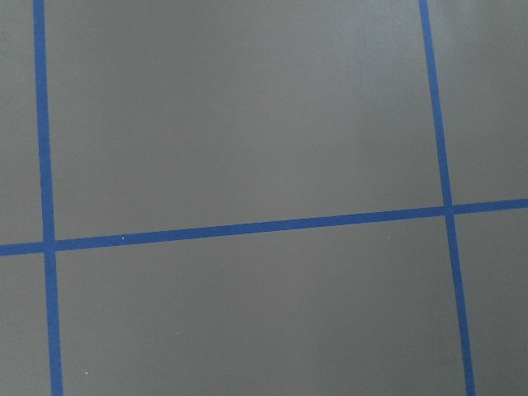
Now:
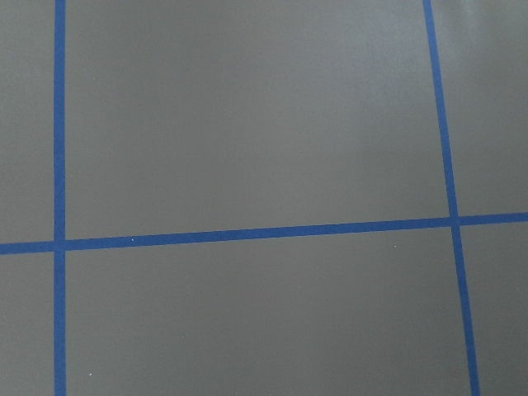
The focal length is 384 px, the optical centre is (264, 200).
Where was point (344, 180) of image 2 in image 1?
[337, 171]
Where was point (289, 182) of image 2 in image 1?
[281, 175]
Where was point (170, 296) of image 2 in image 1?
[163, 294]
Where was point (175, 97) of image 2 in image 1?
[161, 90]
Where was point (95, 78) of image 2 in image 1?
[78, 73]
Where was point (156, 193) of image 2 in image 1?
[145, 190]
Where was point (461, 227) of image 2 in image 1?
[455, 216]
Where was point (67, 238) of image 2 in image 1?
[56, 238]
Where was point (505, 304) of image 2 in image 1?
[499, 291]
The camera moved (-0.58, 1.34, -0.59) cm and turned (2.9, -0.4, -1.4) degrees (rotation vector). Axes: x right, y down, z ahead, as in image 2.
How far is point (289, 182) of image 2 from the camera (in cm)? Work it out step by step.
Same point in image 1: (281, 175)
Lens distortion: small
Without the rotation = (281, 175) rotated by (-2.9, 0.4, 1.4) degrees = (284, 195)
Parallax in y = 195 - 182 = 13 px
Pixels from centre = 195 - 200 = -5 px
Depth = (focal length × move down - pixels from centre × move ahead) / parallax = (384 × 1.34 - (-5) × (-0.59)) / 13 = (514.56 - 2.95) / 13 = 511.61 / 13 = 39.4 cm
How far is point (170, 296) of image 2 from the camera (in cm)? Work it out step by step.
Same point in image 1: (163, 294)
Lens distortion: small
Without the rotation = (163, 294) rotated by (-2.9, 0.4, 1.4) degrees = (162, 312)
Parallax in y = 312 - 296 = 16 px
Pixels from centre = 312 - 200 = 112 px
Depth = (focal length × move down - pixels from centre × move ahead) / parallax = (384 × 1.34 - 112 × (-0.59)) / 16 = (514.56 - (-66.08)) / 16 = 580.64 / 16 = 36.3 cm
